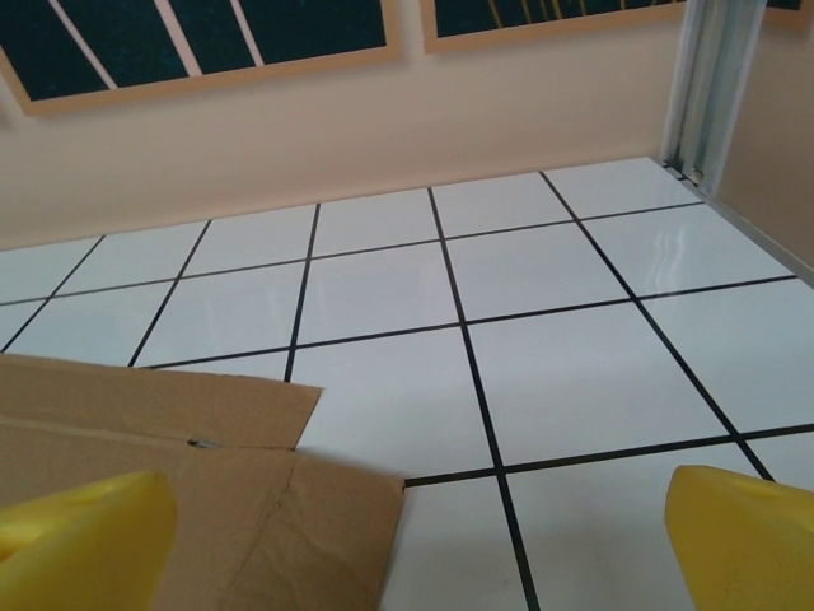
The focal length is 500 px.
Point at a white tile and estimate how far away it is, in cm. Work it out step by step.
Pixel: (453, 556)
Opposite edges: (396, 544), (511, 544)
Size in the image = 511 - 396 = 115 px
True size ≈ 4.3 cm
Depth = focal length · true size / size in the image = 500 · 4.3 / 115 = 18.7 cm
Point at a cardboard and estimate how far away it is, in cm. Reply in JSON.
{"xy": [284, 528], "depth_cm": 20.0}
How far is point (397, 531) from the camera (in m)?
0.19
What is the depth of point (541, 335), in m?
0.27
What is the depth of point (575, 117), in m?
0.46
